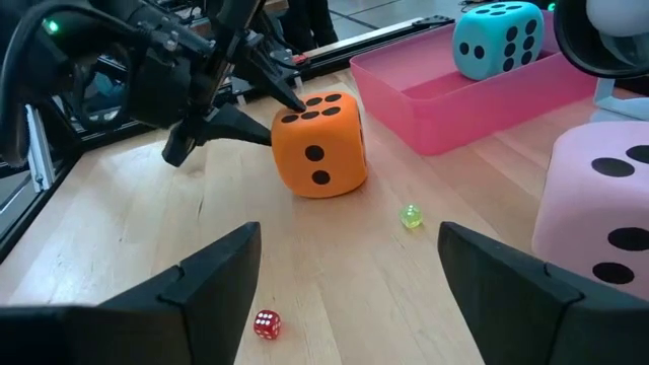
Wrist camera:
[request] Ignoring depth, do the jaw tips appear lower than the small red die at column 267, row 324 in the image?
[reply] No.
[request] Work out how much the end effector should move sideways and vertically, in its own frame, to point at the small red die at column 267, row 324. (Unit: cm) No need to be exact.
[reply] Left: 5 centimeters; down: 11 centimeters.
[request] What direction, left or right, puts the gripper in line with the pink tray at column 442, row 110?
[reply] Right.
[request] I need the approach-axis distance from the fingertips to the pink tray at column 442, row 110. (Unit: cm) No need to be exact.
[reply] 22 centimeters.
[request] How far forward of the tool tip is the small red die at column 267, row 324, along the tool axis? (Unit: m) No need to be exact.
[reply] 0.07 meters.
